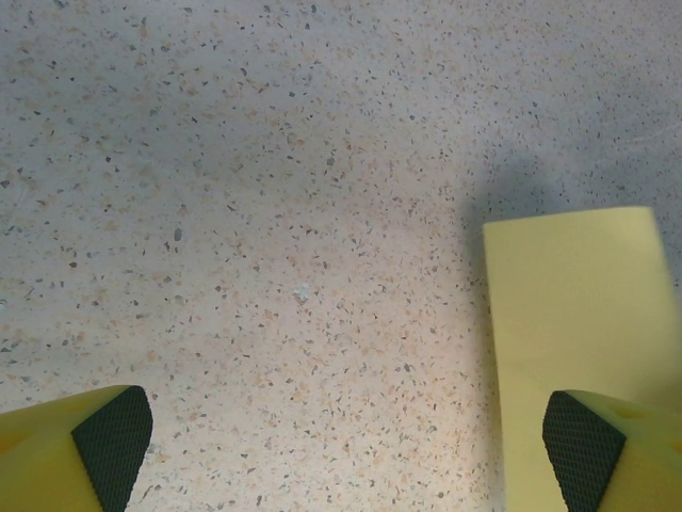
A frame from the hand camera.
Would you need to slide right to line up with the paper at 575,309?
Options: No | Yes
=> Yes
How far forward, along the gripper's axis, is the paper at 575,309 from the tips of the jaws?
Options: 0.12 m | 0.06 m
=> 0.12 m
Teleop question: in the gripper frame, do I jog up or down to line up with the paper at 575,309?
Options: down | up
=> down
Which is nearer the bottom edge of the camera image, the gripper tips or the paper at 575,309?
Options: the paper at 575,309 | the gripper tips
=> the gripper tips
